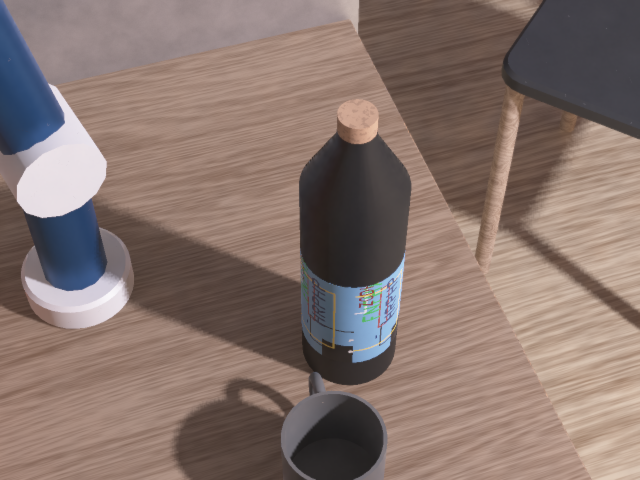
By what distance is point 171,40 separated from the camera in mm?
1276

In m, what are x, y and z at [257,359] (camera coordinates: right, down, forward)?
(-0.059, 0.112, 1.047)

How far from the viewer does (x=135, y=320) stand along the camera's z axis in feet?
3.522

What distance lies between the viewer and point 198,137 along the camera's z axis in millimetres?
1220

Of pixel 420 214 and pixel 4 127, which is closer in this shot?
pixel 4 127

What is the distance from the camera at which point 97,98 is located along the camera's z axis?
49.49 inches

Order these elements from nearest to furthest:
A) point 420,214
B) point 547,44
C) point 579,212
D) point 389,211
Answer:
point 389,211, point 420,214, point 547,44, point 579,212

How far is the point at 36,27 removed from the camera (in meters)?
1.201

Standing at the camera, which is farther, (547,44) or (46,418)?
(547,44)

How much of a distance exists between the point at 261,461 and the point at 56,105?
1.157ft

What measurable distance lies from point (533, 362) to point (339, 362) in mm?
847

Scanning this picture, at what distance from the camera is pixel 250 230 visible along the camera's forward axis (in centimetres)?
114.1

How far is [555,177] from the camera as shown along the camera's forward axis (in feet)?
6.620

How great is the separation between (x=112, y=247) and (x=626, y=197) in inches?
46.32

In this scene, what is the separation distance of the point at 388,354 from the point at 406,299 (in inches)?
3.35

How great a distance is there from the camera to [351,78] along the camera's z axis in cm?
127.7

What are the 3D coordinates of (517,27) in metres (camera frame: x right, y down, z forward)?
(0.400, -0.431, 2.264)

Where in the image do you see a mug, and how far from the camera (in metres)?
[333, 437], 0.991 metres
